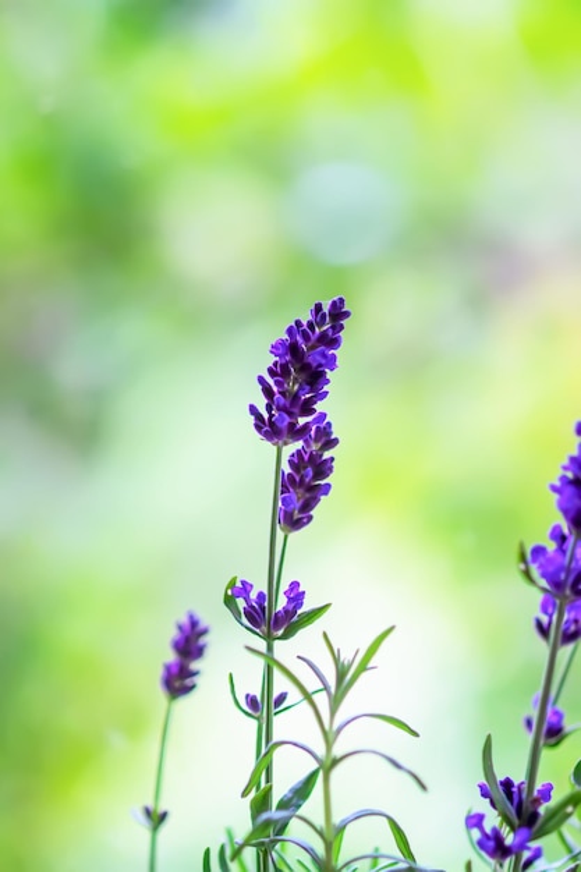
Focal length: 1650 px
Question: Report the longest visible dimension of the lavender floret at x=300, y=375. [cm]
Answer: ~4.0 cm.

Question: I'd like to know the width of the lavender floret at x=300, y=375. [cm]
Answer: ~1.6 cm.

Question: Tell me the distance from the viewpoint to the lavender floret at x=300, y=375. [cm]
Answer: ~41.3 cm.

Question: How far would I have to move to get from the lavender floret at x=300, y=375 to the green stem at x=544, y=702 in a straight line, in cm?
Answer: ~10.3 cm.

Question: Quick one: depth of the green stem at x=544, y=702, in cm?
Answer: ~36.5 cm.

